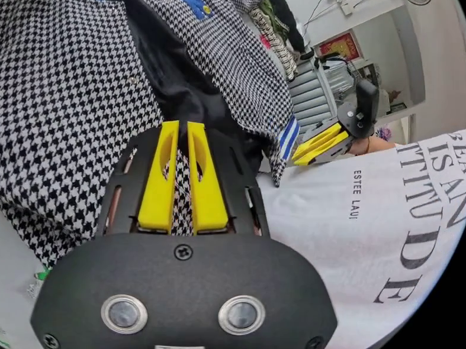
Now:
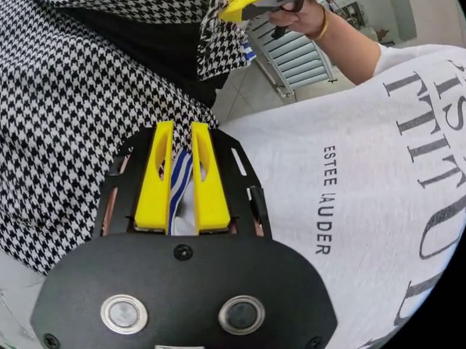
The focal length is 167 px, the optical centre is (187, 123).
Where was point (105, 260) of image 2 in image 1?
on the gripper
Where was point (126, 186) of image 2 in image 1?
on the gripper
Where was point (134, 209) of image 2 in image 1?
on the gripper
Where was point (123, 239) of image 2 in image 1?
on the gripper
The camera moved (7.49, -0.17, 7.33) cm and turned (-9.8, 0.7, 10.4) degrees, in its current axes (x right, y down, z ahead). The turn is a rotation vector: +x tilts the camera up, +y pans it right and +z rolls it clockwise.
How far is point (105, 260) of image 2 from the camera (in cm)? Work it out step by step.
Match in image 1: it moves with the camera, so can't triangulate
Estimated depth ≈ 4.0 cm
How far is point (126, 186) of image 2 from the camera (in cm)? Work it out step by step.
Match in image 1: it moves with the camera, so can't triangulate
Estimated depth ≈ 7.5 cm
